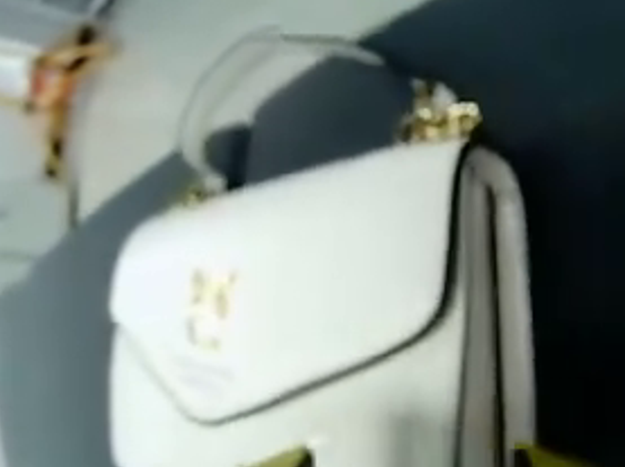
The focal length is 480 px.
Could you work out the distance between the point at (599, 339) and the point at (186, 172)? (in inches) 10.4 inches
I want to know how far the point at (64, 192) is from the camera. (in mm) 2957 millimetres
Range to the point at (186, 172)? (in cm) 31.4 centimetres
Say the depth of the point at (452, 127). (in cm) 16.9 centimetres
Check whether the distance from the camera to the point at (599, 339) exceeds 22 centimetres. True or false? False
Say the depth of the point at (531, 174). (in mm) 152 millimetres
